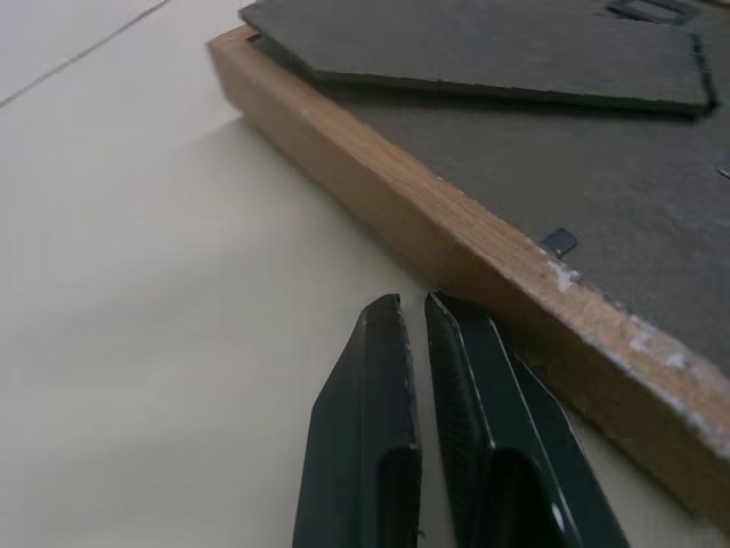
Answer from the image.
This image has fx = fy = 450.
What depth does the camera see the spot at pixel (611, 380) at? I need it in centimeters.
Around 7.2 centimeters.
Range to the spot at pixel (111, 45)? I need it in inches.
Around 7.2 inches.
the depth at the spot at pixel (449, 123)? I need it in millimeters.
Around 112 millimeters.
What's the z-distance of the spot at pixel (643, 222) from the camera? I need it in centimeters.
Around 9.6 centimeters.
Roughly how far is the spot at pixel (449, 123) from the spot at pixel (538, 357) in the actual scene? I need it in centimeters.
Around 6.2 centimeters.
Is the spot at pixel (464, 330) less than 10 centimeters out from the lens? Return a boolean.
True
